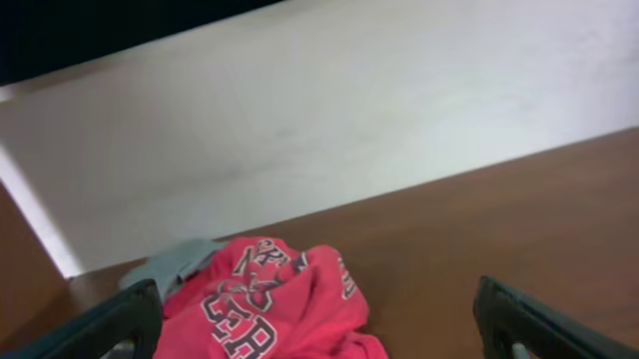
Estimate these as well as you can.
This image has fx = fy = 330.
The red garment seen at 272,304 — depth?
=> It's about 297 mm away.
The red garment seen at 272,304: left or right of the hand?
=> For the red garment seen at 272,304, it's left.
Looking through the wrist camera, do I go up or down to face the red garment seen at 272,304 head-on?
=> Shift down.
